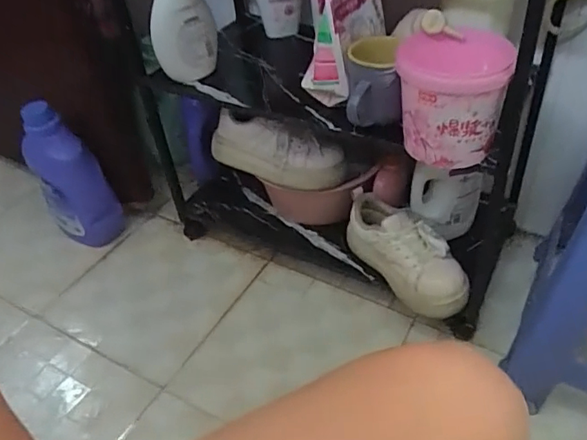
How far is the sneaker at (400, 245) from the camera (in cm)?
85.0
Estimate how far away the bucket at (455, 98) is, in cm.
64.4
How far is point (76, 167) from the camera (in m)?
0.932
